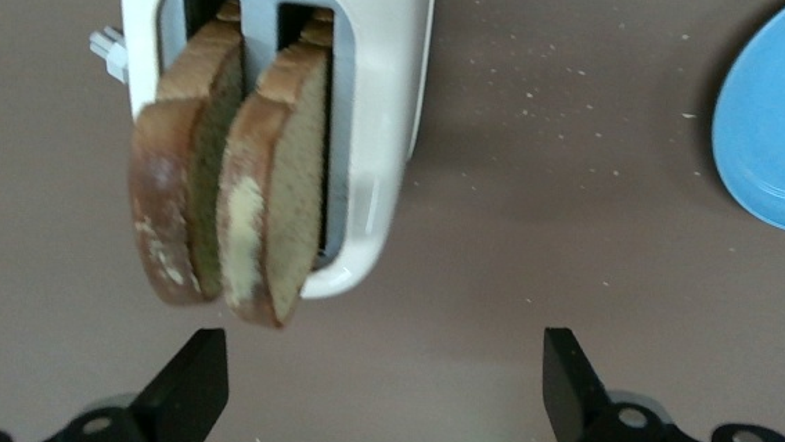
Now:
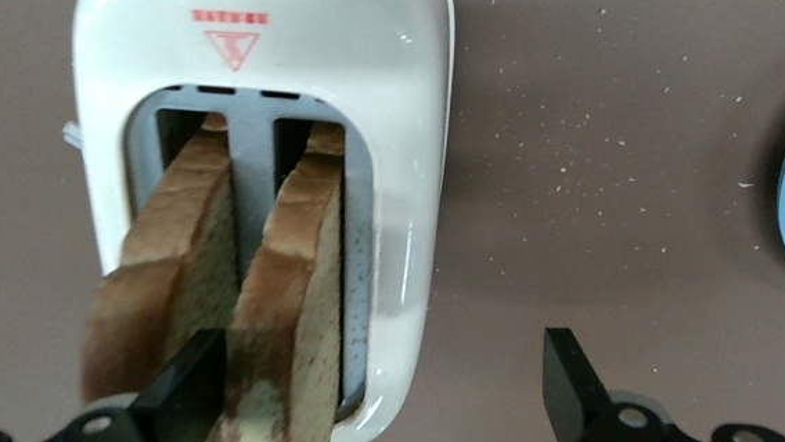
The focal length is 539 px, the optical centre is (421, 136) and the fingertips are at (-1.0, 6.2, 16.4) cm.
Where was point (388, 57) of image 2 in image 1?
out of view
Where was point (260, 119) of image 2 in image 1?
[267, 3]
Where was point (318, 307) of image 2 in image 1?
[297, 147]
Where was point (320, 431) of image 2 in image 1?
[297, 258]
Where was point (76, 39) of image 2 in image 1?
out of view
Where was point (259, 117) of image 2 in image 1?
[266, 1]
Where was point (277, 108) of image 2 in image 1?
out of view
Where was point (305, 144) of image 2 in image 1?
[299, 34]
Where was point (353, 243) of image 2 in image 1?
[337, 112]
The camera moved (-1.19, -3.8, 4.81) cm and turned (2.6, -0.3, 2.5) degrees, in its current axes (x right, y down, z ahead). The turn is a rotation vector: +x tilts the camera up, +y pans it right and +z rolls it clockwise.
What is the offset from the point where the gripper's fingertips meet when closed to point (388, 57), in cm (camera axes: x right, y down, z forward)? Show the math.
In image 1: out of view, so can't triangulate
Depth ≈ 17.3 cm
Right of the camera = (x − centre x) × depth ÷ focal length = (388 − 421) × 17.3 ÷ 539 = -1.1 cm
Down from the camera = (y − centre y) × depth ÷ focal length = (57 − 136) × 17.3 ÷ 539 = -2.5 cm
Offset = (right, down, depth) − fingertips = (-1.1, -2.5, 17.3) − (-1.0, 6.2, 16.4) = (-0.1, -8.7, 0.9) cm
Between the fingers? no
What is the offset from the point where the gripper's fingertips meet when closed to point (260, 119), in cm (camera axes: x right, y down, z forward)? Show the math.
In image 1: (267, 3)
Lens distortion: small
With the camera's turn undone = (267, 3) rotated by (-2.6, 0.3, -2.5) degrees = (266, 36)
Disparity in y = 36 − 119 = -83 px
Pixels from centre = 36 − 136 = -100 px
Depth = (focal length × move down − pixels from centre × move ahead) ÷ disparity = (539 × (-3.8) − (-100) × 4.81) ÷ (-83) = (-2048.2 − (-481)) ÷ (-83) = -1567.2 ÷ (-83) = 18.9 cm
Right of the camera = (x − centre x) × depth ÷ focal length = (260 − 421) × 18.9 ÷ 539 = -5.6 cm
Down from the camera = (y − centre y) × depth ÷ focal length = (119 − 136) × 18.9 ÷ 539 = -0.6 cm
Offset = (right, down, depth) − fingertips = (-5.6, -0.6, 18.9) − (-1.0, 6.2, 16.4) = (-4.6, -6.8, 2.5) cm
Between the fingers? no
